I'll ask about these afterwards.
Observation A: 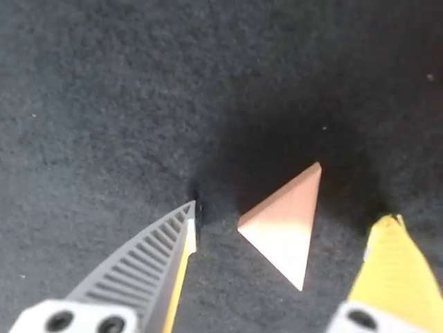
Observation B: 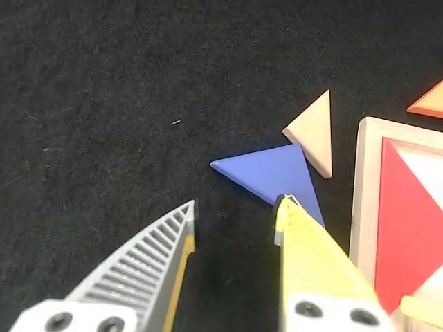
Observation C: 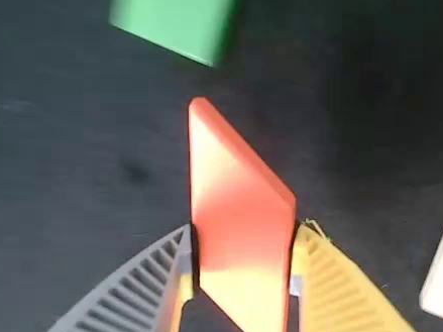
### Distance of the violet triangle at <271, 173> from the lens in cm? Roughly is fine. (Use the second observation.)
16

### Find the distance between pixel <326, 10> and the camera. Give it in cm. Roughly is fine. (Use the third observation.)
14

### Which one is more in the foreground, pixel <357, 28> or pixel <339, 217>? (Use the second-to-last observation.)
pixel <339, 217>

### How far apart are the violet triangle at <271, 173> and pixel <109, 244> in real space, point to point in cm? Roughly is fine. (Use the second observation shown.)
8

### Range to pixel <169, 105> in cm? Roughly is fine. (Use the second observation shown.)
17

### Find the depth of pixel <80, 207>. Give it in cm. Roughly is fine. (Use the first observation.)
12

